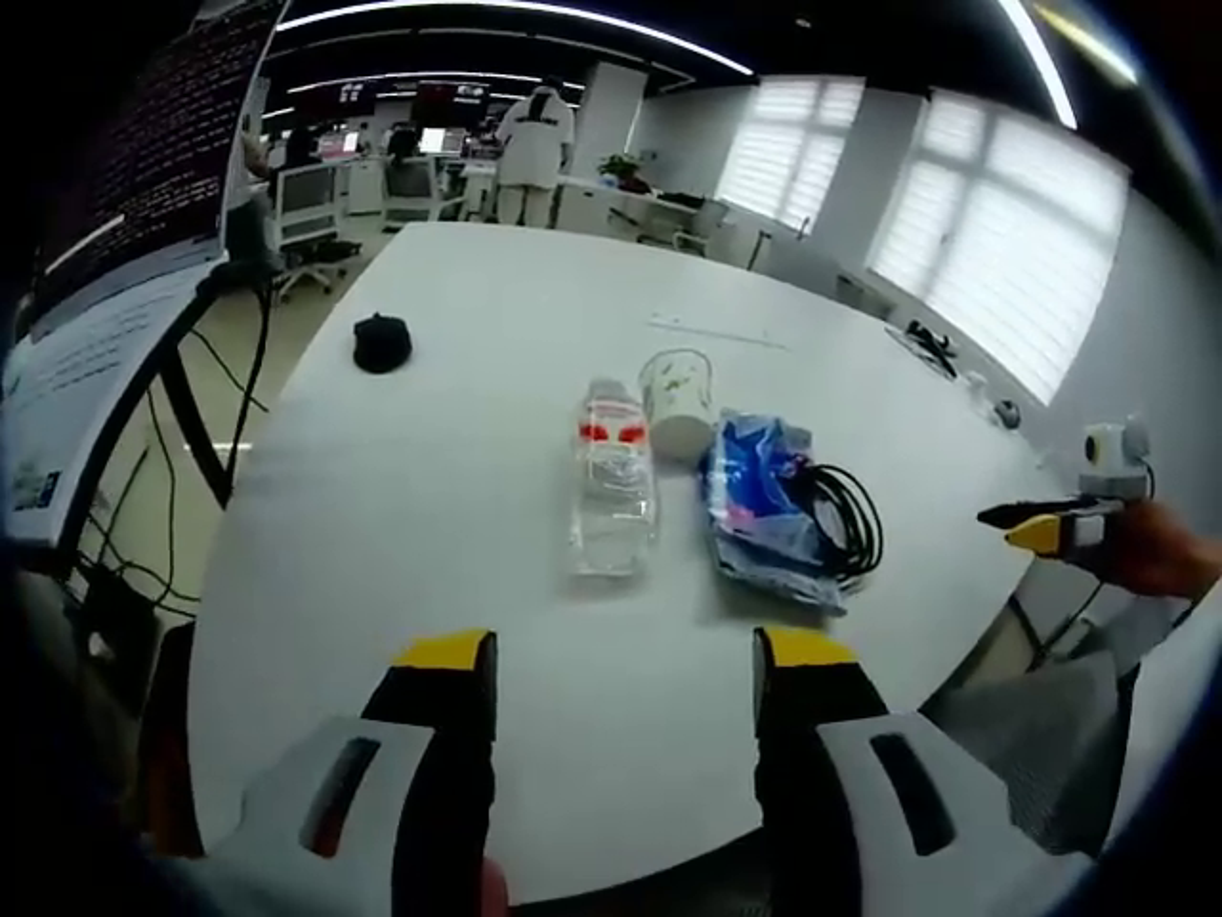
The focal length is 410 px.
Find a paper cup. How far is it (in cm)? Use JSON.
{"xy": [676, 402], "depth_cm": 32.5}
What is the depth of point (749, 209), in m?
3.697
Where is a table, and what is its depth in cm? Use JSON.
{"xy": [442, 497], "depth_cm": 25.9}
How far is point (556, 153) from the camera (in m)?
2.117
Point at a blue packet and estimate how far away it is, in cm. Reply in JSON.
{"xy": [764, 511], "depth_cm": 28.8}
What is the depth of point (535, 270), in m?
0.650
